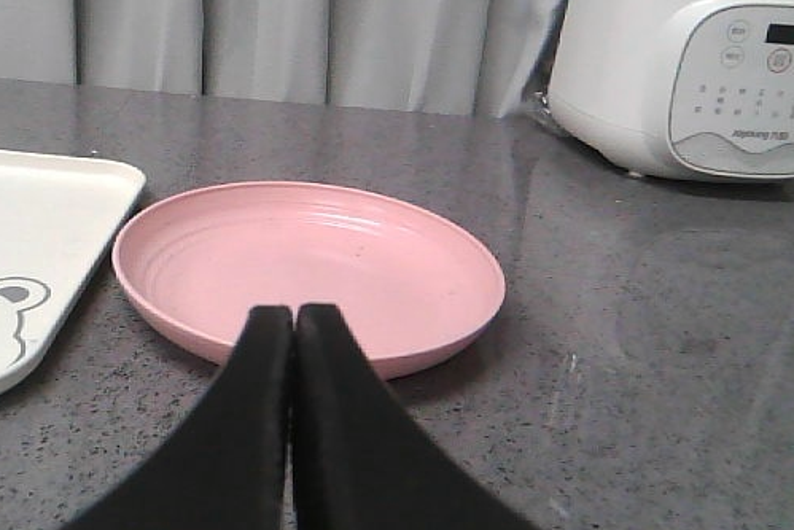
1. Is the pink plate at (x=416, y=285) rightward of where the gripper currently is?
1. No 2. Yes
2. Yes
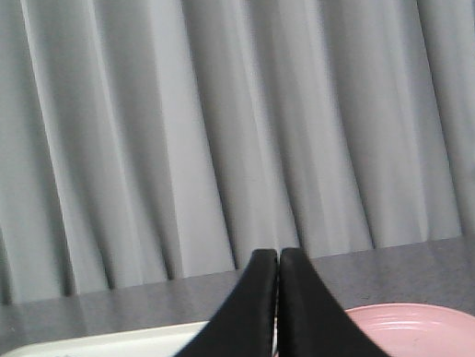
2. Is the pink plate at (x=444, y=344) rightward of where the gripper currently is?
1. No 2. Yes
2. Yes
